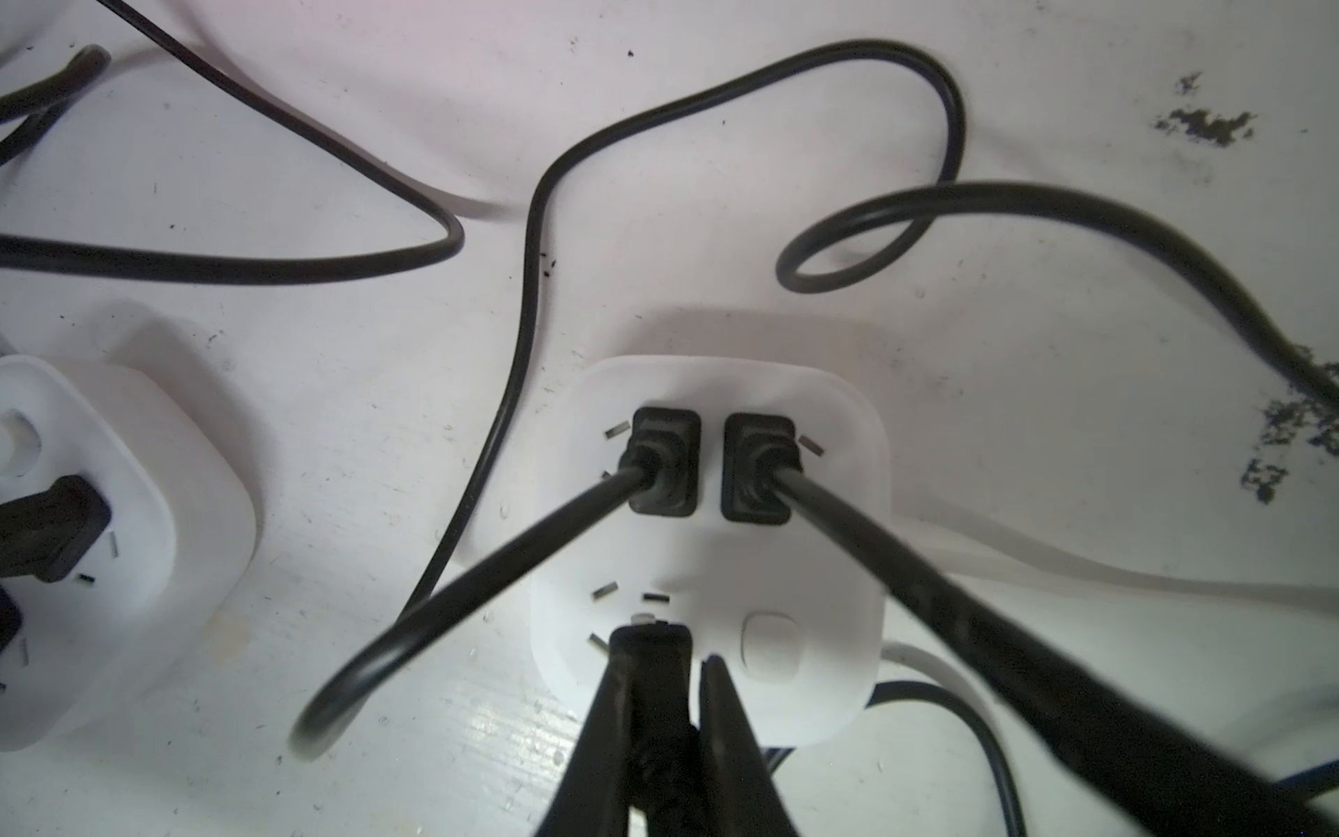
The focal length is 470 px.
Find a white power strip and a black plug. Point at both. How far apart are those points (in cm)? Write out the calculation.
White power strip: pixel (109, 623), depth ~ 14.2 cm
Black plug: pixel (760, 437), depth ~ 11.0 cm
Offset in the image plane ~ 19.9 cm
Depth offset = 14.2 - 11.0 = 3.2 cm
Distance = sqrt(offset in the image plane**2 + depth offset**2) = sqrt(19.9**2 + 3.2**2) = 20.2 cm
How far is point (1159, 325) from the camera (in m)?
0.150
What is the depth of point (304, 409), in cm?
17.1
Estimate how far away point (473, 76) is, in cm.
17.3
